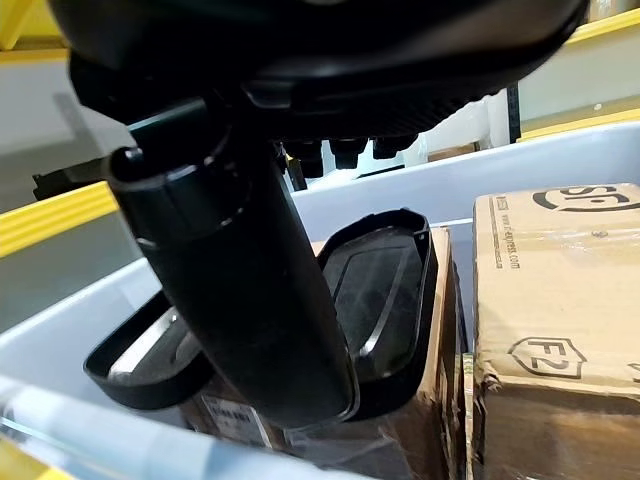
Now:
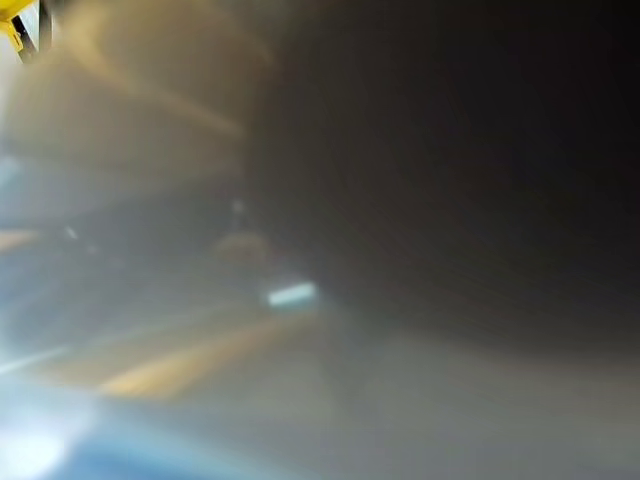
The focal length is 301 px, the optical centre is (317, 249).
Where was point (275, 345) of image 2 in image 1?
out of view
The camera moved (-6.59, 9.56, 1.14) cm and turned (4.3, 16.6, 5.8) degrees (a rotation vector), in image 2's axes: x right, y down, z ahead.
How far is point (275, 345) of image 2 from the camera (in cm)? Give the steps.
Match in image 1: out of view, so can't triangulate
Depth by eye ≈ 7.8 cm
